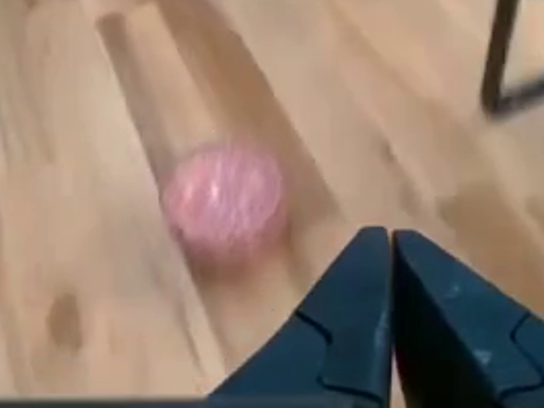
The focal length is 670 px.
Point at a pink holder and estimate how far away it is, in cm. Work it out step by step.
Pixel: (221, 198)
Opposite edges: (163, 210), (284, 198)
Apparent size = √((284 − 163)² + (210 − 198)²) = 122 px
Physical size ≈ 6.0 cm
Distance from the camera = focal length × physical size ÷ apparent size = 670 × 6.0 ÷ 122 = 33.0 cm
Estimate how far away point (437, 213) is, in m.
0.363
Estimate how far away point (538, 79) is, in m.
0.415
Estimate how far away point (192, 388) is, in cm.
31.4
